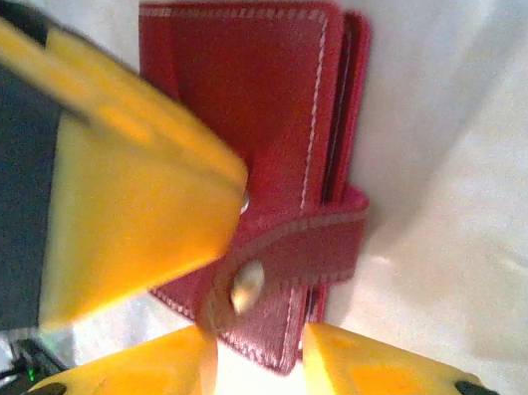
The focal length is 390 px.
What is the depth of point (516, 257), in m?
0.082
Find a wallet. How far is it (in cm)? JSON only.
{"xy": [268, 71], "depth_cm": 9.6}
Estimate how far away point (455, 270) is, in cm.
9.1
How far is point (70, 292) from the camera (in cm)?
6.4
